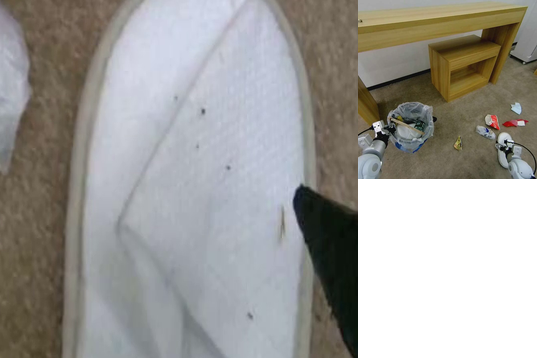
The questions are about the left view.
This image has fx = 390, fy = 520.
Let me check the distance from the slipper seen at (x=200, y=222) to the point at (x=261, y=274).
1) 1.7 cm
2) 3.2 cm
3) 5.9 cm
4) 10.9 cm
2

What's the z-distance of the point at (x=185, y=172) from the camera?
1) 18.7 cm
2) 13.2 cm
1

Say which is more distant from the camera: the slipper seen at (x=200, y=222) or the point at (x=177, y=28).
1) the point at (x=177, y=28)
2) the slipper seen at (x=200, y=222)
1

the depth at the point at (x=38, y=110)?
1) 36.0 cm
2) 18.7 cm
2

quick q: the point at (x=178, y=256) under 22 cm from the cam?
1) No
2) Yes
2

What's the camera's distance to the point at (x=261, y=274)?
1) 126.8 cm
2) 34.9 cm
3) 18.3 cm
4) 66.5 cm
3

